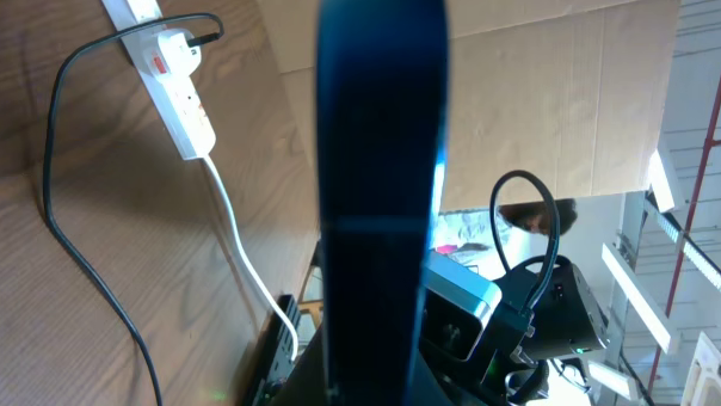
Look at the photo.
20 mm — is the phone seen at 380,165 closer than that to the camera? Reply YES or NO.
NO
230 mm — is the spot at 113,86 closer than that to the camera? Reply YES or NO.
NO
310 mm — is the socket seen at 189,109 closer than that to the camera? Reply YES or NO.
NO
